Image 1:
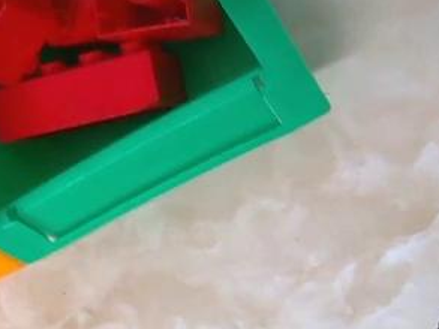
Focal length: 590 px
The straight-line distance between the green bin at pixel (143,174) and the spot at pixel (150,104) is 0.9 in.
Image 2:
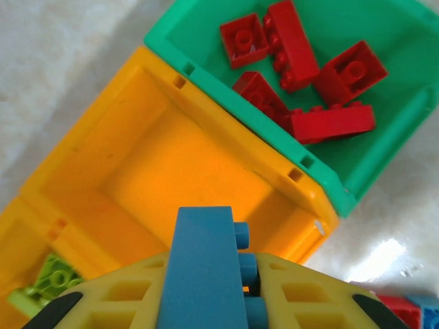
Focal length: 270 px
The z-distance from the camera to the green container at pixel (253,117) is 6.2 in.
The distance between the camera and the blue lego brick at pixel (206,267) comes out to 2.7 in.
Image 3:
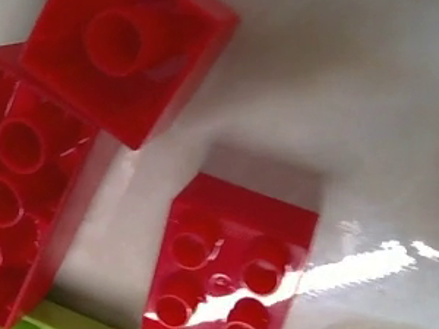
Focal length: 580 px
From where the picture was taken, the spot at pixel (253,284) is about 4.7 in away.
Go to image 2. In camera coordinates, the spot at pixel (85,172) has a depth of 7.9 in.
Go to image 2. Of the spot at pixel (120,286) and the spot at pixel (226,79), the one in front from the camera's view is the spot at pixel (120,286).
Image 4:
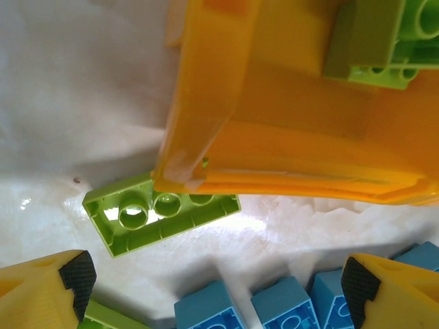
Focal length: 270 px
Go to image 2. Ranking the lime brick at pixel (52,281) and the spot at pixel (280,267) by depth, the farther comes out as the lime brick at pixel (52,281).
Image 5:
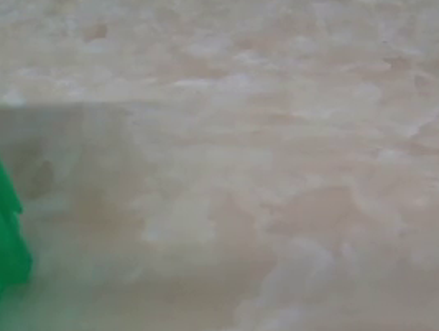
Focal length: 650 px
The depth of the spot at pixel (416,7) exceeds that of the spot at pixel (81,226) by 4.2 in.
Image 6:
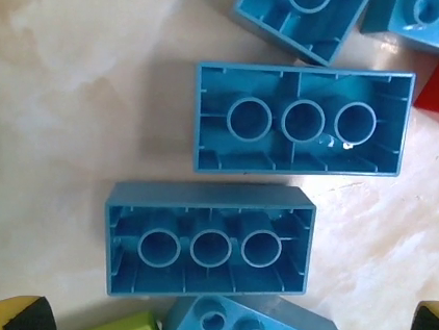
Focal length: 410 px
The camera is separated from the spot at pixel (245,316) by 5.5 in.
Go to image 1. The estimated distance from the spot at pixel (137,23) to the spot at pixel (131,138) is 1.4 in.
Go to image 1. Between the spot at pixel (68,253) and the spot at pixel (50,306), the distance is 1.0 in.
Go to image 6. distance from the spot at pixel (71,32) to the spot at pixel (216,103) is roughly 2.0 in
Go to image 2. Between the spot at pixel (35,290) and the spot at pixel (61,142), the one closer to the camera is the spot at pixel (61,142).
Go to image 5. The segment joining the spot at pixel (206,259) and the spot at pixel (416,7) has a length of 8.2 in.
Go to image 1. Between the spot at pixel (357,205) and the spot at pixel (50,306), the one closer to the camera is the spot at pixel (357,205).
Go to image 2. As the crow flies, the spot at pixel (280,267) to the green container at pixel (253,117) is 3.9 in.
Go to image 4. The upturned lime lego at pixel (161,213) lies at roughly 4.8 in from the camera.
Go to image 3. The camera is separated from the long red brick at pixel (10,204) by 5.3 in.
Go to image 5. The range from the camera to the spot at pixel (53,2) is 15.6 in.
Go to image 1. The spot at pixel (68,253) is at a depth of 9.6 in.
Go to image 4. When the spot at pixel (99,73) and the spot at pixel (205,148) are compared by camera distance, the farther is the spot at pixel (99,73).
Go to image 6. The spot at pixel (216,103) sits 5.0 in from the camera.
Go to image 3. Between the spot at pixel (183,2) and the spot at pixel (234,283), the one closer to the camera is the spot at pixel (183,2).
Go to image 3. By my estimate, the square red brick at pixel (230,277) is 4.9 in from the camera.
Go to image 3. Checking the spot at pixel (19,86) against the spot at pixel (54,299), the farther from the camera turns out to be the spot at pixel (54,299).
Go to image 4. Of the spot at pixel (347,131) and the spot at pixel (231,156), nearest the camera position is the spot at pixel (231,156).
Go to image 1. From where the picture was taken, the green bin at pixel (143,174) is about 7.5 in away.
